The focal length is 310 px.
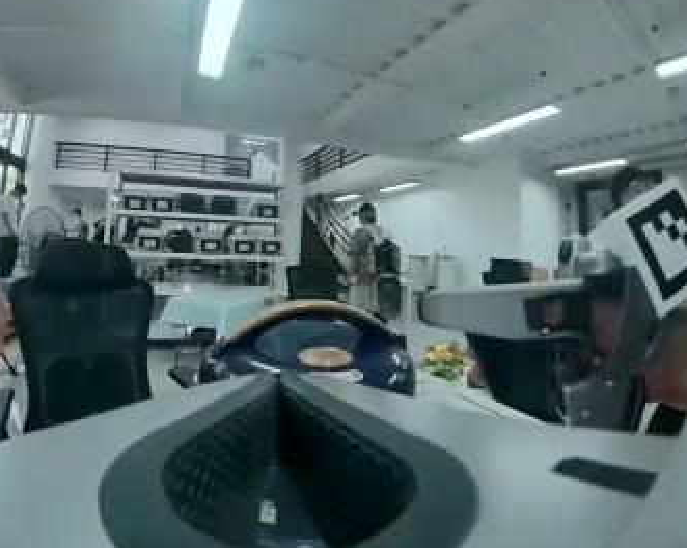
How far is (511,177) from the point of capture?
4862 mm

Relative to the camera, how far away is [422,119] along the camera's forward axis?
3803mm

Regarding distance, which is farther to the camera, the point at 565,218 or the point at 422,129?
the point at 565,218

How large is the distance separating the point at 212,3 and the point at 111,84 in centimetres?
206.5

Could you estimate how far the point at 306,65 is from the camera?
2.535 metres

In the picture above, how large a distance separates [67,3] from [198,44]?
1.088m

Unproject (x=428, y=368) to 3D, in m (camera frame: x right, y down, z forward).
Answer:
(0.222, 0.245, 0.820)

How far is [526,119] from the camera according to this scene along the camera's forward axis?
2.844 meters

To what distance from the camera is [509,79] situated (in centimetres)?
273.3

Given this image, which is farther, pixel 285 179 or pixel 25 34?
pixel 285 179

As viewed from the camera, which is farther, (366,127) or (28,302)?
(366,127)

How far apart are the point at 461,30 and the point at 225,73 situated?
7.164 ft

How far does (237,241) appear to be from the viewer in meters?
3.258

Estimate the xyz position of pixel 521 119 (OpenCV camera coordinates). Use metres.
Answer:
(1.891, -1.494, 2.859)

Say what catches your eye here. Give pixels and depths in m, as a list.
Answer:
- rice cooker (310, 347): 0.383 m

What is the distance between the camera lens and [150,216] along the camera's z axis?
275.5 centimetres

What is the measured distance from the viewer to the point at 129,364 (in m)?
0.967

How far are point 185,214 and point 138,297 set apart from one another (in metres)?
2.221
